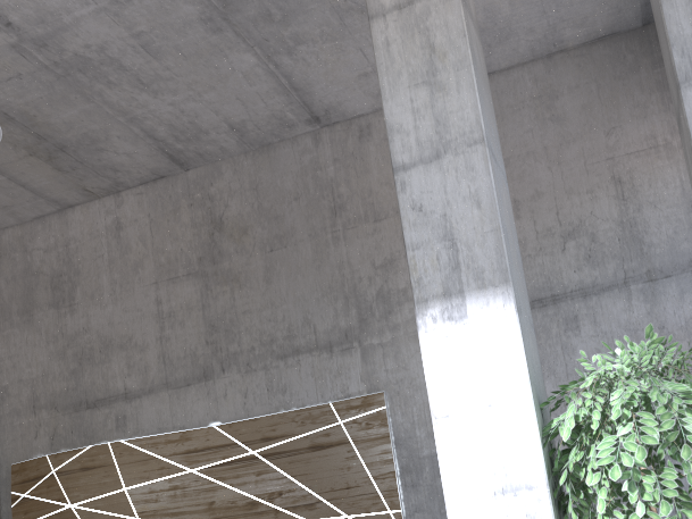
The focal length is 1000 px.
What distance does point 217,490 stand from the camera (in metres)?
7.81

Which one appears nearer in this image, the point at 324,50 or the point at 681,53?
the point at 681,53

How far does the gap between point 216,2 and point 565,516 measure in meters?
4.21

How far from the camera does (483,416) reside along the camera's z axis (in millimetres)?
3981

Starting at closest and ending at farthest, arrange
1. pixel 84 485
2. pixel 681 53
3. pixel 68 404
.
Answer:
1. pixel 681 53
2. pixel 84 485
3. pixel 68 404

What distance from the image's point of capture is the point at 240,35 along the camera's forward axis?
706cm

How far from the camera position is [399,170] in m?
4.40

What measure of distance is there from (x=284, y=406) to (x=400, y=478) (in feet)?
3.71

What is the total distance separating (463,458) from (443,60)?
170cm

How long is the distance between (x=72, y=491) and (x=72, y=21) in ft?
12.2

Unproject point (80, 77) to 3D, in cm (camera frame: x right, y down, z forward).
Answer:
(-188, -128, 720)

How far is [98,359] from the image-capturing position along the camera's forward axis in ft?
28.3

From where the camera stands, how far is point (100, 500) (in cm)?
788

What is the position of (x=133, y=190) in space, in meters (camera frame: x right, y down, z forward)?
(-1.89, -0.62, 8.96)

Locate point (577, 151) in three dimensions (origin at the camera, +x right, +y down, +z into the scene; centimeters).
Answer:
(169, -77, 775)

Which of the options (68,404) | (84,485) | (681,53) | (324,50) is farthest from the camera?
(68,404)

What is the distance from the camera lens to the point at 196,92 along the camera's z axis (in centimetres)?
765

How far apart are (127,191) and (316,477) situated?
3172 millimetres

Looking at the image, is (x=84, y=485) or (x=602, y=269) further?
(x=84, y=485)

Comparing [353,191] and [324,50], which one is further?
[353,191]

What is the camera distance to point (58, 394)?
28.4 feet

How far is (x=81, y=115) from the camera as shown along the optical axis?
7.67 metres

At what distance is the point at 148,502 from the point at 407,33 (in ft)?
15.6
